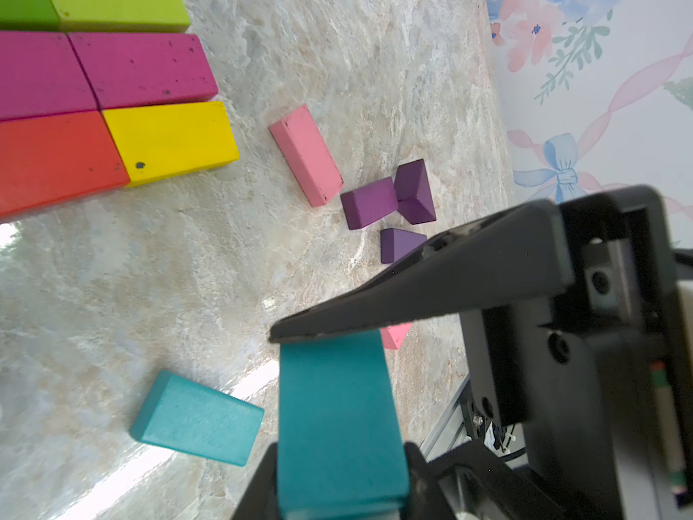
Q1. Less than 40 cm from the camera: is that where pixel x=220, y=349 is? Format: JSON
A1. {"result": true}

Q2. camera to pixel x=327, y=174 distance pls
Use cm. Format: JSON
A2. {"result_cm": 24.5}

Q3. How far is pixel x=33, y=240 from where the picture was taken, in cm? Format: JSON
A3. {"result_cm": 13.8}

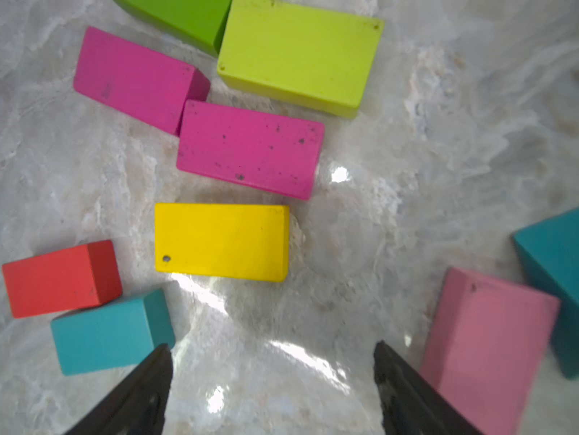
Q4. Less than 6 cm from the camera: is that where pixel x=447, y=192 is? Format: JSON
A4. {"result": false}

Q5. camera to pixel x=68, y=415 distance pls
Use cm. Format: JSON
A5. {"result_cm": 14.1}

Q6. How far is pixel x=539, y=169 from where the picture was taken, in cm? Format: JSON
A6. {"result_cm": 9.9}

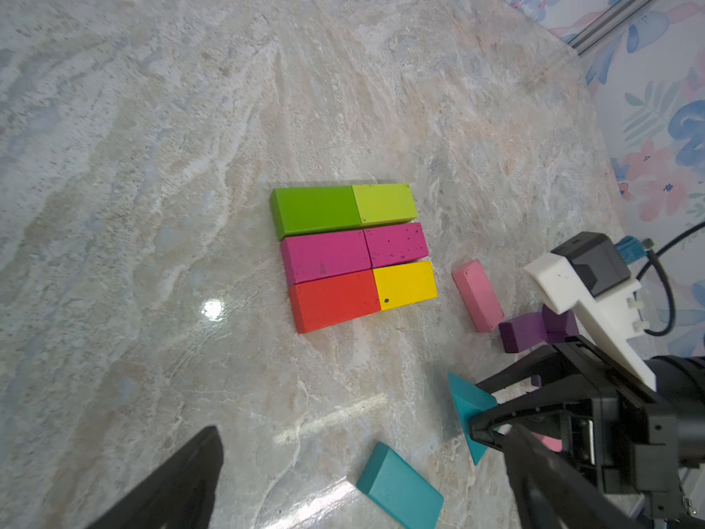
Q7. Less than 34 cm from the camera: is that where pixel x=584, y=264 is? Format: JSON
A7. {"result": true}

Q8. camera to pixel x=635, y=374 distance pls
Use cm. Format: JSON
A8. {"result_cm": 17.1}

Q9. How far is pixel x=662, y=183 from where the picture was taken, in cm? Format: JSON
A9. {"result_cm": 53.7}

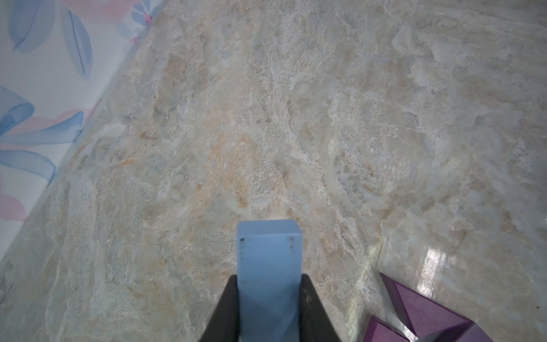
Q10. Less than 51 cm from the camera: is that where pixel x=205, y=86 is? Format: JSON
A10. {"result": true}

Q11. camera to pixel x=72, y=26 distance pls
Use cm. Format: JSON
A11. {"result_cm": 27.9}

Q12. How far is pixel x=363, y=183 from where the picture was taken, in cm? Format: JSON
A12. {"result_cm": 21.2}

